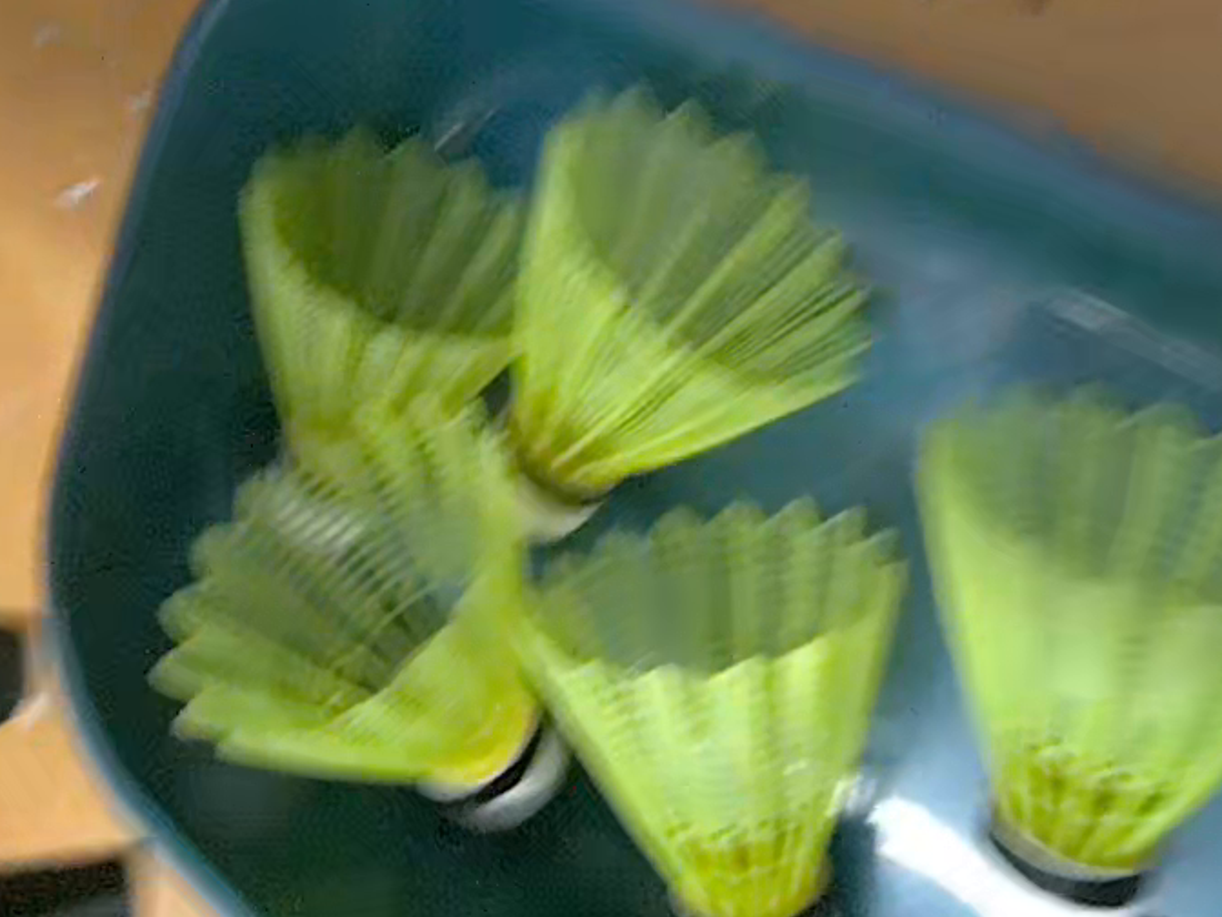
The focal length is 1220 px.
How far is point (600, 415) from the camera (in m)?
0.21
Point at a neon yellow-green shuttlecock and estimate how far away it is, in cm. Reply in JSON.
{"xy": [693, 308], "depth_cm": 20.0}
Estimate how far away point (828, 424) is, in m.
0.23
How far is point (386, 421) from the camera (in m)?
0.22
